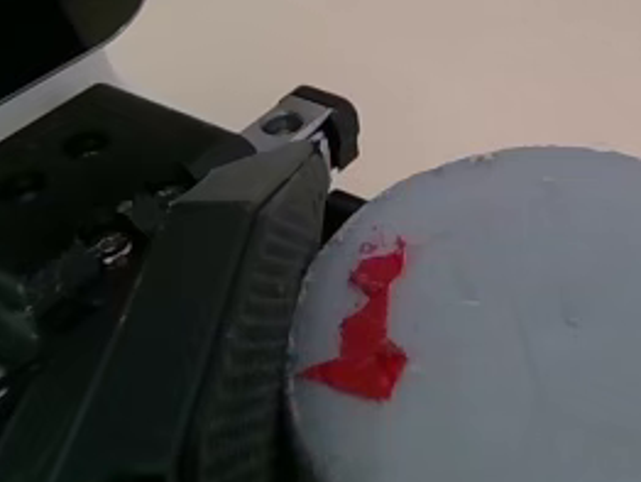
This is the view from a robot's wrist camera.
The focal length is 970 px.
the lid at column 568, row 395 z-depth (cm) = 7.6
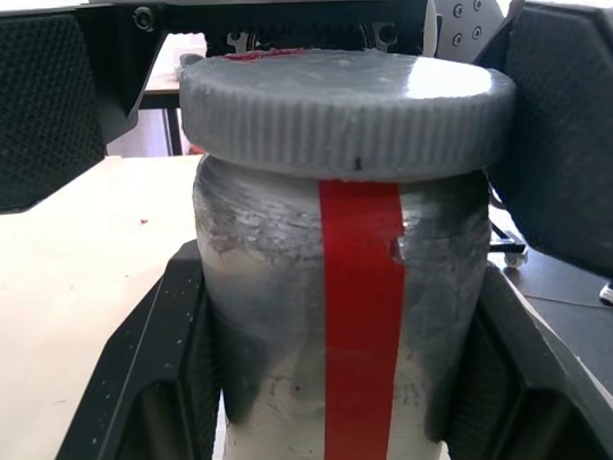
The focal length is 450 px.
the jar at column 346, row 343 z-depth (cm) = 6.1
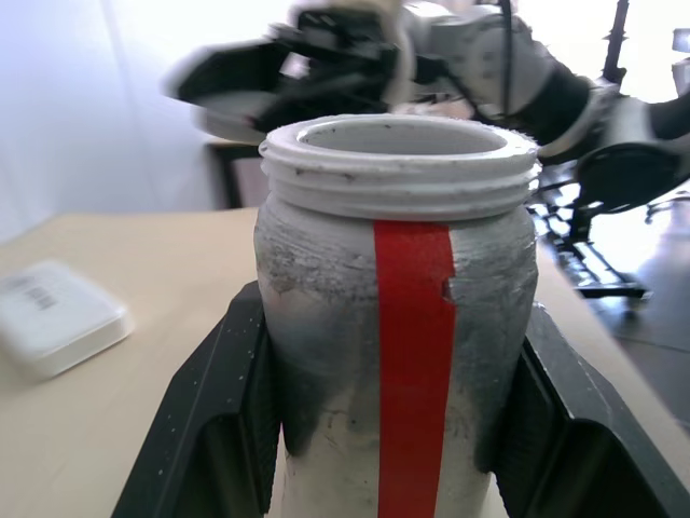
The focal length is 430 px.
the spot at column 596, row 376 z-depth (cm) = 6.2
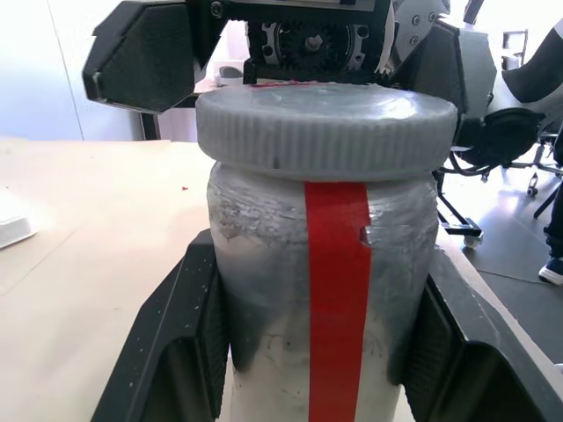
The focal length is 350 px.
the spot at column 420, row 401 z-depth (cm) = 6.7
